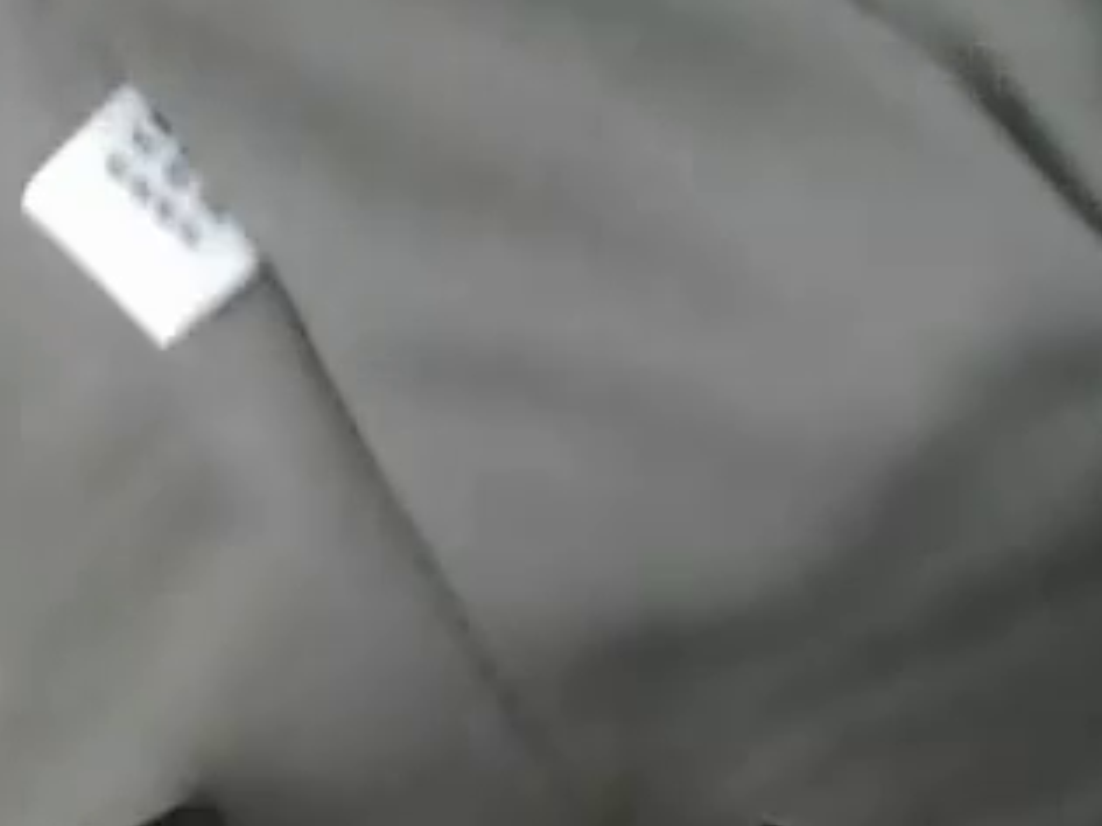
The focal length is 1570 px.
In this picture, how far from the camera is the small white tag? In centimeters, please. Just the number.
14.4
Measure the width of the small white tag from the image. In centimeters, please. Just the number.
1.4
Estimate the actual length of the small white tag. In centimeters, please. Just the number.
2.0
